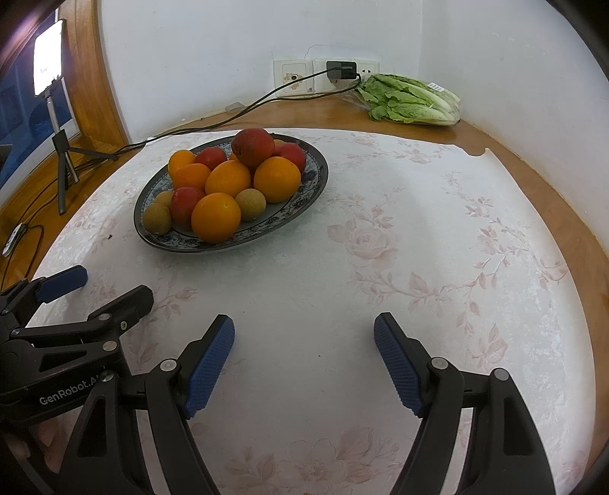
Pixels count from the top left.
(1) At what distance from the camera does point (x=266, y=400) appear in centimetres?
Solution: around 9.9 centimeters
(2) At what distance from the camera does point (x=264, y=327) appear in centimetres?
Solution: around 12.4 centimeters
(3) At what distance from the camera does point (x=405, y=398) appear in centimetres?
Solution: around 6.9 centimeters
